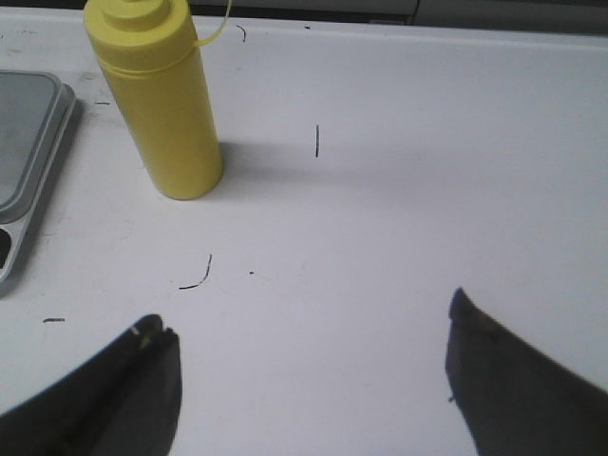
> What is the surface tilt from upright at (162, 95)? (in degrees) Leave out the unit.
0
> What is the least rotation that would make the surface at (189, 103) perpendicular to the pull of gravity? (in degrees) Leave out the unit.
89
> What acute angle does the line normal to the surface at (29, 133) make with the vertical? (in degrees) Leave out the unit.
3
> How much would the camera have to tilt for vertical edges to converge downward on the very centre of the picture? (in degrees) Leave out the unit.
28
